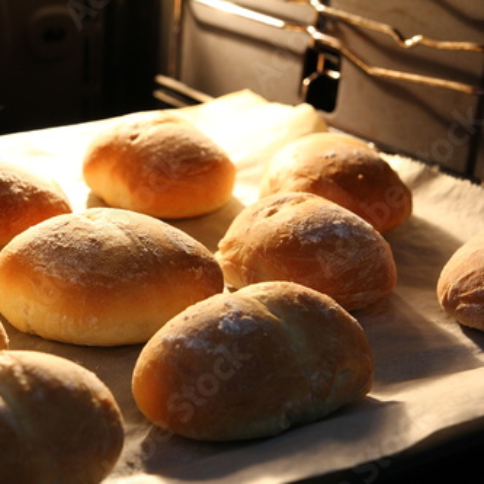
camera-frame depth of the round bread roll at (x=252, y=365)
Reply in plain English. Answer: Its depth is about 54.2 cm.
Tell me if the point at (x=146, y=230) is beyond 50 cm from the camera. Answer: Yes
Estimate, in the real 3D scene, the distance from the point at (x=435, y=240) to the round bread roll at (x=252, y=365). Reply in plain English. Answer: My estimate is 22.4 cm.
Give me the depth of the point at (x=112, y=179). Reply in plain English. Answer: Somewhere near 76.3 cm.
